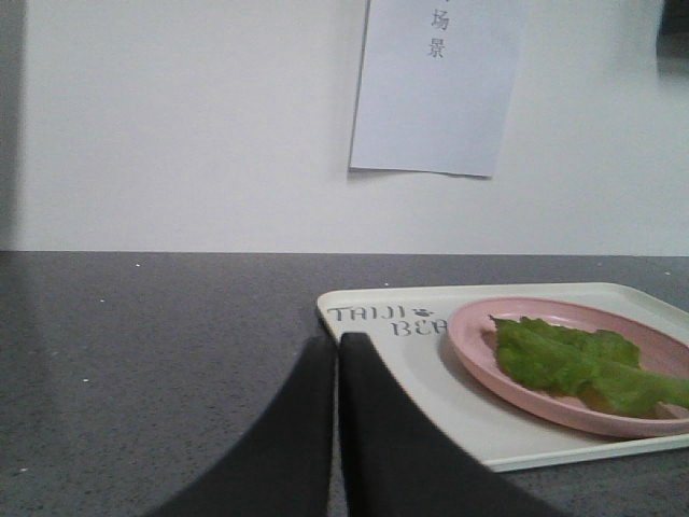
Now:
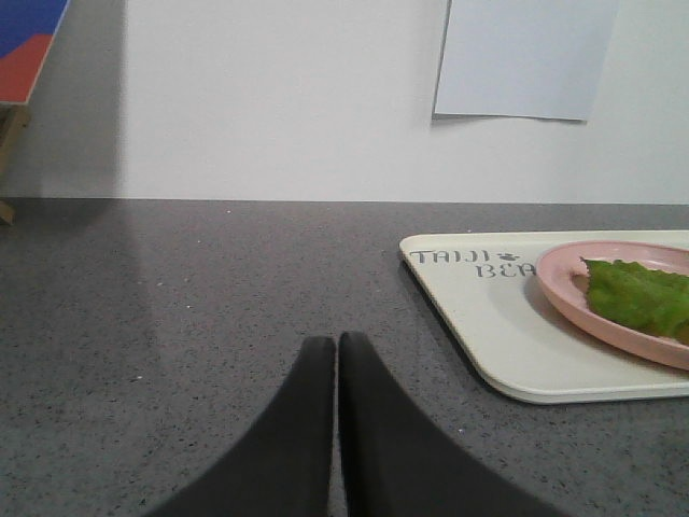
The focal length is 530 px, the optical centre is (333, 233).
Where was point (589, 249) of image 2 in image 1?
[497, 305]
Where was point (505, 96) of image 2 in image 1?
[418, 153]
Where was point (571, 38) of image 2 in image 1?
[476, 101]
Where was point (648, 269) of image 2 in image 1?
[551, 325]
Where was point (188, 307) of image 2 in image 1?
[85, 381]
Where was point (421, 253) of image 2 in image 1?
[339, 310]
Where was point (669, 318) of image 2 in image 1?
[571, 378]
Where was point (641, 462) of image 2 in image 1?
out of view
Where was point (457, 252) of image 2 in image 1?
[373, 308]
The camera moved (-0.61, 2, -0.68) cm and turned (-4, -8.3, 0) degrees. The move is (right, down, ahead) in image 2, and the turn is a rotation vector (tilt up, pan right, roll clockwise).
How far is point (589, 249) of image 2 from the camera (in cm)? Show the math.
Same point in image 1: (497, 305)
Lens distortion: small
Corrected for the turn = (497, 305) rotated by (4, 8.3, 0) degrees = (584, 271)
Disparity in y = 271 - 249 = 22 px
Pixels from centre = 271 - 233 = 38 px
Depth = (focal length · move down - pixels from centre · move ahead) / disparity = (530 · 2 - 38 · (-0.68)) / 22 = (1060 - (-25.84)) / 22 = 1085.84 / 22 = 49.4 cm
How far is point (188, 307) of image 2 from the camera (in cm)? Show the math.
Same point in image 1: (85, 381)
Lens distortion: small
Corrected for the turn = (85, 381) rotated by (4, 8.3, 0) degrees = (176, 335)
Disparity in y = 335 - 307 = 28 px
Pixels from centre = 335 - 233 = 102 px
Depth = (focal length · move down - pixels from centre · move ahead) / disparity = (530 · 2 - 102 · (-0.68)) / 28 = (1060 - (-69.36)) / 28 = 1129.36 / 28 = 40.3 cm
